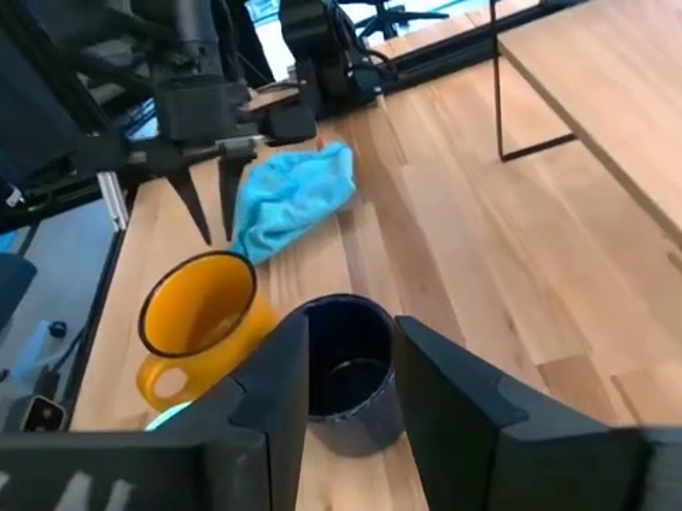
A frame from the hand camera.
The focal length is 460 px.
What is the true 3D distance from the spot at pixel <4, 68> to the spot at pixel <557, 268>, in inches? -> around 121.8 inches
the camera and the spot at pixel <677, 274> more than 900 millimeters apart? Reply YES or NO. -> NO
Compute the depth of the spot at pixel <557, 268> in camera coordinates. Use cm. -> around 42.3 centimeters
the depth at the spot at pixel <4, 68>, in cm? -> around 245.1 centimeters
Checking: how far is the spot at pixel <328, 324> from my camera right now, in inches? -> around 14.6 inches
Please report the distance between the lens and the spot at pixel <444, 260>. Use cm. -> around 46.5 centimeters
